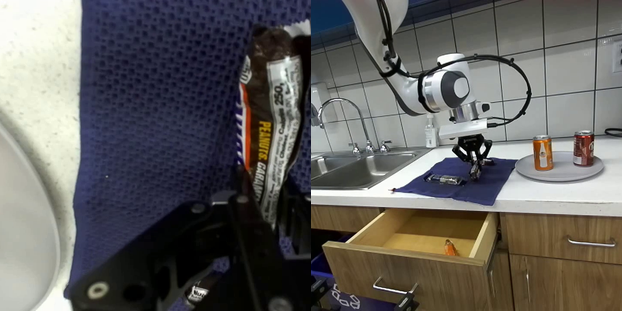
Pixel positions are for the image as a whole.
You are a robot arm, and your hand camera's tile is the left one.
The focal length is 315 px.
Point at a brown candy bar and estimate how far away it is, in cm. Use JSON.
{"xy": [275, 117], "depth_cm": 13.3}
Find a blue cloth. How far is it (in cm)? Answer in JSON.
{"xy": [156, 108], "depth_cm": 17.5}
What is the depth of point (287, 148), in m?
0.137
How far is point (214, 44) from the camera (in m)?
0.157
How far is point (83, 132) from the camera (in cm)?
18.2
